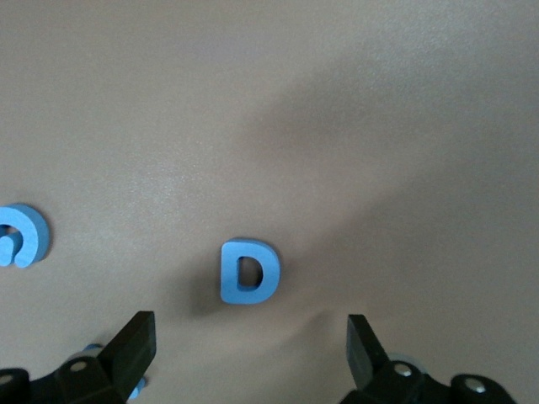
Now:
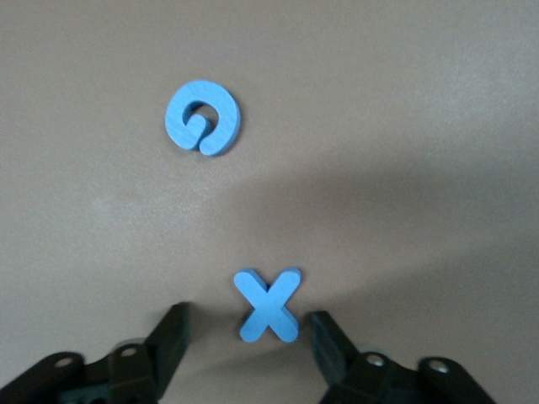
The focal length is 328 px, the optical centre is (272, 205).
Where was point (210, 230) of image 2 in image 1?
[51, 321]
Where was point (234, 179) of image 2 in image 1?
[58, 277]
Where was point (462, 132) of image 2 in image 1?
[231, 202]
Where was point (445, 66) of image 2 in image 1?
[203, 147]
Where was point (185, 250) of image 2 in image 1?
[37, 341]
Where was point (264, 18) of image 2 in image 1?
[39, 136]
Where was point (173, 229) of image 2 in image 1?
[22, 326]
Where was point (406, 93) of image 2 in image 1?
[176, 178]
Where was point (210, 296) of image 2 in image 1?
hidden
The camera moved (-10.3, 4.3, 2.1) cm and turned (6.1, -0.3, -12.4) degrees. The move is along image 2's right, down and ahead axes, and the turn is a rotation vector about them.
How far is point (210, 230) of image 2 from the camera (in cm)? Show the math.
Same point in image 1: (51, 321)
Lens distortion: small
Corrected for the turn = (51, 321) rotated by (-6.1, 0.3, 12.4) degrees = (21, 308)
Disparity in x = 21 - 210 = -189 px
Pixels from centre = 21 - 272 = -251 px
Depth = (focal length * move right - pixels from centre * move ahead) / disparity = (328 * (-10.3) - (-251) * 2.1) / (-189) = (-3378.4 - (-527.1)) / (-189) = -2851.3 / (-189) = 15.1 cm
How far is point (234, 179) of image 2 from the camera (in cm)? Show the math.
Same point in image 1: (58, 277)
Lens distortion: small
Corrected for the turn = (58, 277) rotated by (-6.1, 0.3, 12.4) degrees = (41, 265)
Disparity in x = 41 - 234 = -193 px
Pixels from centre = 41 - 272 = -231 px
Depth = (focal length * move right - pixels from centre * move ahead) / disparity = (328 * (-10.3) - (-231) * 2.1) / (-193) = (-3378.4 - (-485.1)) / (-193) = -2893.3 / (-193) = 15.0 cm
